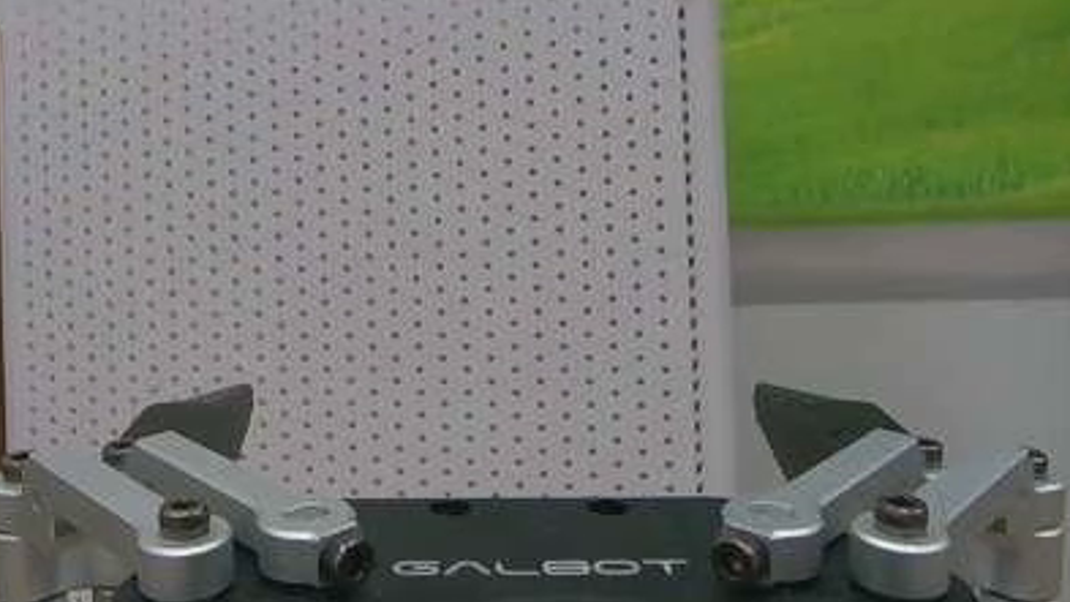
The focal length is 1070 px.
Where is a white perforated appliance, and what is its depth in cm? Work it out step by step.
Position in the image: (366, 151)
Edges: (4, 205), (722, 174)
Size in pixels = sqrt((722 - 4)**2 + (205 - 174)**2) = 719 px
Physical size ~ 53.3 cm
Depth = focal length * physical size / size in pixels = 1070 * 53.3 / 719 = 79.3 cm
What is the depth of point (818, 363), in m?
1.183
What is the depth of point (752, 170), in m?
1.193
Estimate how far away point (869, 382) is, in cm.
117.0
